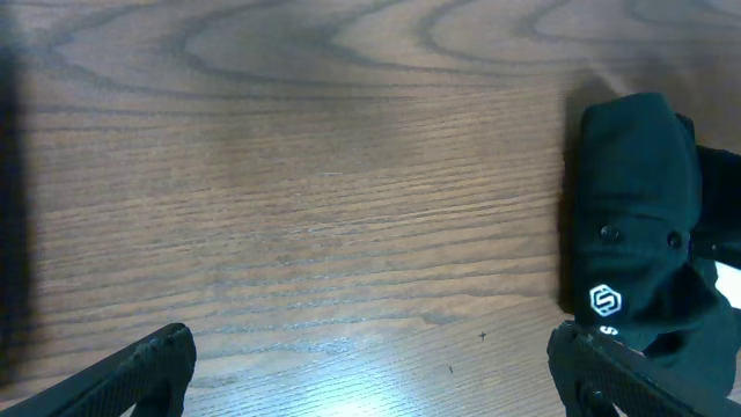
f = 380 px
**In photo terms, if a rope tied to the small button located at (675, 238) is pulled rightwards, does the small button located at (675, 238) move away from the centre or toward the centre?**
Away from the centre.

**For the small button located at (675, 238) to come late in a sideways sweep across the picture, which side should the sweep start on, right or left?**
Left.

